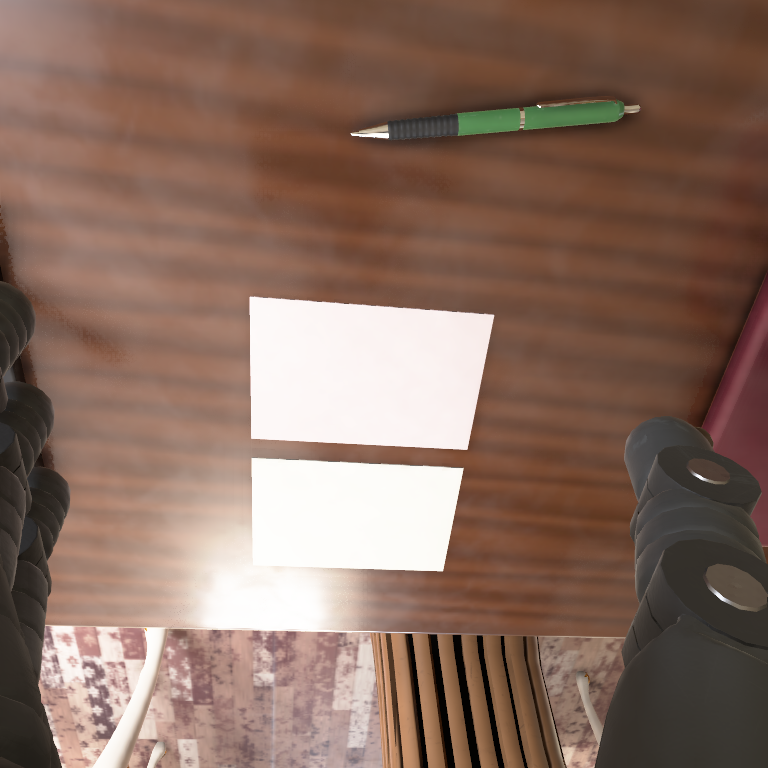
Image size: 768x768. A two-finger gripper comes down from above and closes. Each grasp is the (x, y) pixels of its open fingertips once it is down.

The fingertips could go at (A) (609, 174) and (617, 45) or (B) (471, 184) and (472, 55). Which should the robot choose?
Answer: B

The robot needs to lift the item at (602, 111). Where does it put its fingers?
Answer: [[493, 156], [494, 83]]

